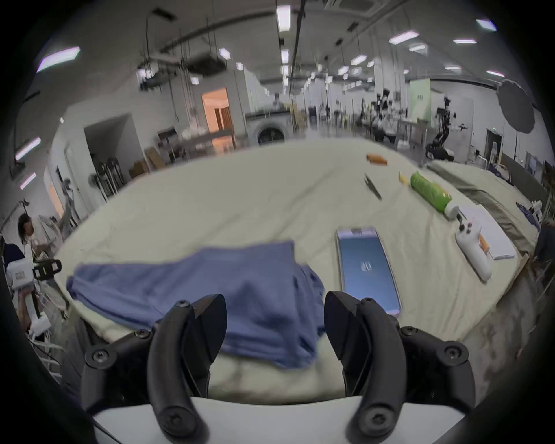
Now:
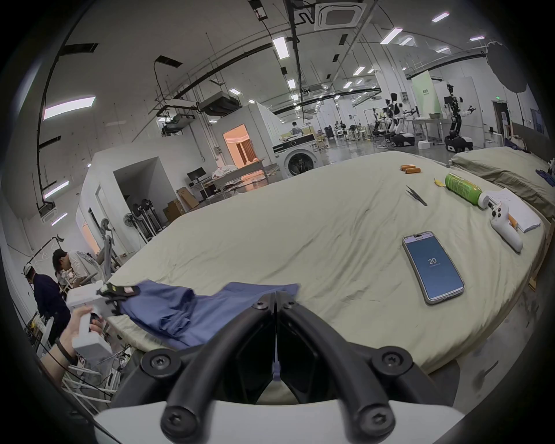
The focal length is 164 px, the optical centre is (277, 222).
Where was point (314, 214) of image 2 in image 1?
[254, 188]
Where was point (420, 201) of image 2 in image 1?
[374, 193]
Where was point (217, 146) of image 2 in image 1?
[193, 107]
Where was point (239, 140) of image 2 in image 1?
[218, 105]
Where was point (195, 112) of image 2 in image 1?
[178, 69]
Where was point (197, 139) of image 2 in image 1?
[175, 97]
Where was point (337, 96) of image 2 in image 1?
[329, 79]
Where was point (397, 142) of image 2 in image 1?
[377, 137]
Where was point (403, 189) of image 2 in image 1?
[359, 177]
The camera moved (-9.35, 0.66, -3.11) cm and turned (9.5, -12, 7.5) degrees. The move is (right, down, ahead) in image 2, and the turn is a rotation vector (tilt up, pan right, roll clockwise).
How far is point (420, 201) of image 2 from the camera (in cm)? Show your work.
Same point in image 1: (374, 193)
Lens distortion: too large to triangulate
Estimated depth: about 34.5 cm
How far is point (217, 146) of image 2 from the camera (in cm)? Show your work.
Same point in image 1: (193, 107)
Lens distortion: too large to triangulate
Estimated depth: about 668.0 cm
